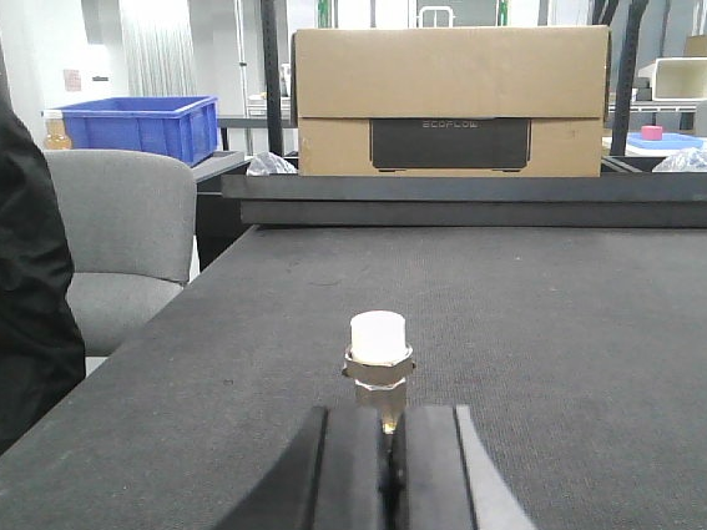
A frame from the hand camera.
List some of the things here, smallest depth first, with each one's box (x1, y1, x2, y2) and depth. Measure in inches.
- brown cardboard box: [294, 27, 608, 176]; 36.8 in
- gray chair: [46, 150, 196, 357]; 48.9 in
- blue plastic crate: [59, 96, 218, 166]; 65.9 in

